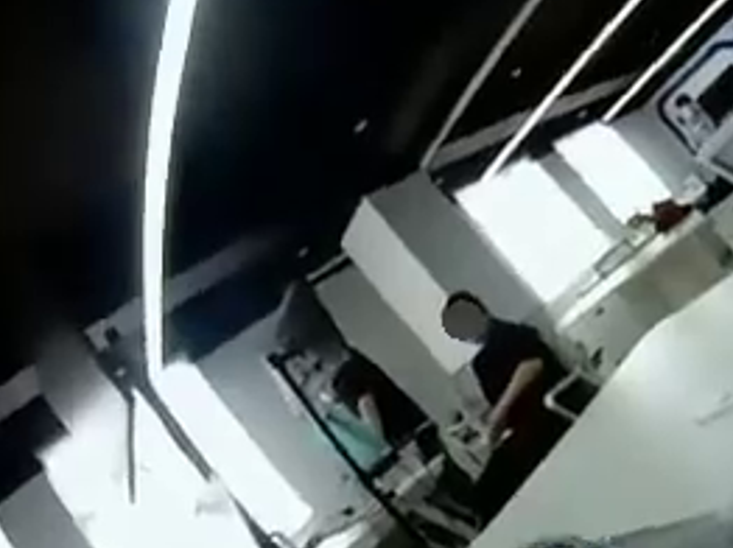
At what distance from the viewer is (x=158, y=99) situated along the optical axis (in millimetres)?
2270

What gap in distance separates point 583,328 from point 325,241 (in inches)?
100.16

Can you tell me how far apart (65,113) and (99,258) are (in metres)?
1.207

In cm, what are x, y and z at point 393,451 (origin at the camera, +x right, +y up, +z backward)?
(7.7, -64.2, -209.8)

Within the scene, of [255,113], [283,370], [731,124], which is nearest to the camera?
[731,124]

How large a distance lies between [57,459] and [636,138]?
238.56 inches

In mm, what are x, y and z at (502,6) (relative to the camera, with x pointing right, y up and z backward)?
(842, 1877, -3770)

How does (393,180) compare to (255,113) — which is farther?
(393,180)

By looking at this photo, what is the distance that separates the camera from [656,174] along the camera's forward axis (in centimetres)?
527.9

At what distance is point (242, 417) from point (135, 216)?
2046 mm

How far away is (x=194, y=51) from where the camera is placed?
8.745 feet

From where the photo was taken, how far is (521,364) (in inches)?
94.34

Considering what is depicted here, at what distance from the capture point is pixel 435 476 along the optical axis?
7.923 ft

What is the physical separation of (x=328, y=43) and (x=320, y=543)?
9.305 feet

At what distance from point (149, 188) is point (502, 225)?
3588mm

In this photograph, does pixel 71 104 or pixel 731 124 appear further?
pixel 71 104

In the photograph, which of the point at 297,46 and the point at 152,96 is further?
the point at 297,46

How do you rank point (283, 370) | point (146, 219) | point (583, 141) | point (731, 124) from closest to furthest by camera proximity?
1. point (731, 124)
2. point (283, 370)
3. point (146, 219)
4. point (583, 141)

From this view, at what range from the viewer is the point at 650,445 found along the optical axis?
63.6cm

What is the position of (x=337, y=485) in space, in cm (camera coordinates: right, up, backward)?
(-29.9, -164.5, -450.6)

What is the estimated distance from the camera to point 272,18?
278.2 cm

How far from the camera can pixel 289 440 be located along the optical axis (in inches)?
183.92

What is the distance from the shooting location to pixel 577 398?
228.3 centimetres
